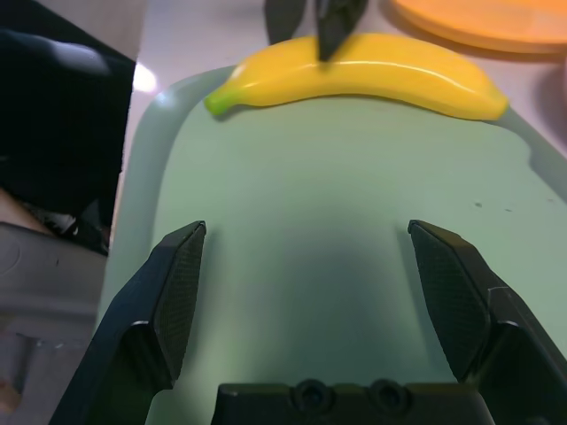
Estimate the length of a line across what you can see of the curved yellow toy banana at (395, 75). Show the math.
True span ≈ 14.4 cm
Edge pixels: (232, 73), (488, 77)
Span in pixels = √((488 − 232)² + (77 − 73)²) = 256 px
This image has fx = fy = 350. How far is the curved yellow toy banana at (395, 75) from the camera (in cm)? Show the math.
Depth = focal length × true span ÷ span in pixels = 350 × 14.4 ÷ 256 = 19.7 cm
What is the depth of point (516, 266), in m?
0.14
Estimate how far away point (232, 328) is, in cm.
11.9
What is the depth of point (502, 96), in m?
0.19
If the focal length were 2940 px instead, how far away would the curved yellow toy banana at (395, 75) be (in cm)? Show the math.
Depth = focal length × true span ÷ span in pixels = 2940 × 14.4 ÷ 256 = 165.4 cm
